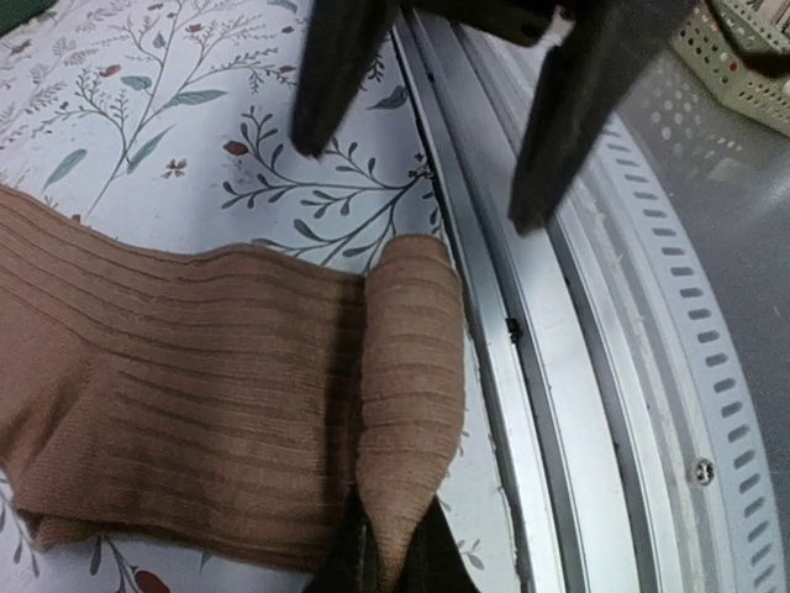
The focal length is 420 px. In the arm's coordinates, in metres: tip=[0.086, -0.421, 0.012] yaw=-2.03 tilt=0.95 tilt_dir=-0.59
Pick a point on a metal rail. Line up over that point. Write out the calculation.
Metal rail: pixel (542, 408)
Spot straight below the gripper: (392, 503)
Offset right in the picture ≈ 0.050 m
Offset up in the picture ≈ 0.027 m
Picture right, in the arm's axes = (cos(yaw), sin(yaw)) = (cos(-2.03), sin(-2.03)) = (-0.443, -0.896)
Picture up, in the arm's axes = (-sin(yaw), cos(yaw)) = (0.896, -0.443)
Move = offset right × picture right + offset up × picture up = 0.050 × (-0.443, -0.896) + 0.027 × (0.896, -0.443) = (0.002, -0.057) m
New position = tip + move = (0.086, -0.421) + (0.002, -0.057) = (0.088, -0.478) m
Length of the move = √(0.002² + (-0.057)²) = 0.057 m
Lined up already (within 0.02 m)? 0.057 ≥ 0.02, so no
